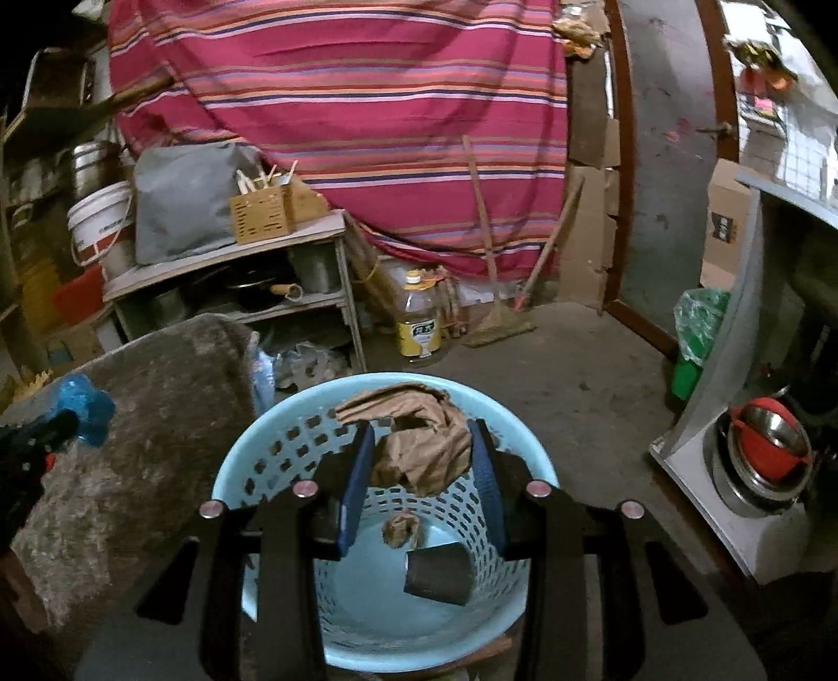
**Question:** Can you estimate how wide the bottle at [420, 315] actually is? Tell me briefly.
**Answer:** Measured across, the bottle at [420, 315] comes to 131 mm.

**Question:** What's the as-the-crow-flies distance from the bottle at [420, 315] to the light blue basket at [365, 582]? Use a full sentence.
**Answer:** The vector from the bottle at [420, 315] to the light blue basket at [365, 582] has a length of 887 mm.

